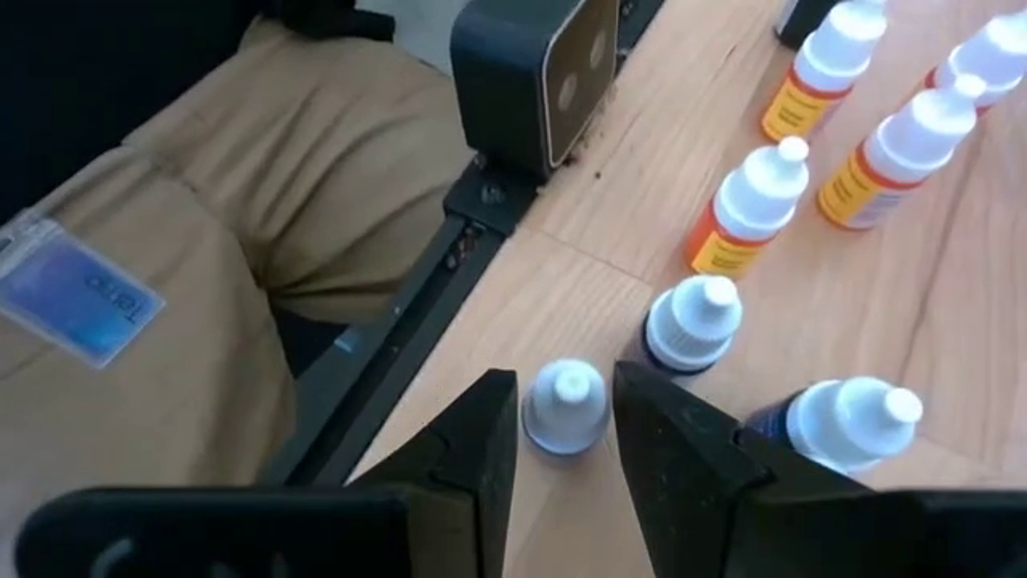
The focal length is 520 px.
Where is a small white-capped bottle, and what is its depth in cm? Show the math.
Position in the image: (907, 150)
Edge pixels: (881, 122), (927, 176)
Span in pixels = √((927 − 881)² + (176 − 122)²) = 71 px
True span ≈ 1.7 cm
Depth = focal length × true span ÷ span in pixels = 520 × 1.7 ÷ 71 = 12.5 cm
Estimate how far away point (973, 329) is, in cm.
14.1
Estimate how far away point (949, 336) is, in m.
0.14
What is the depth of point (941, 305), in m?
0.14
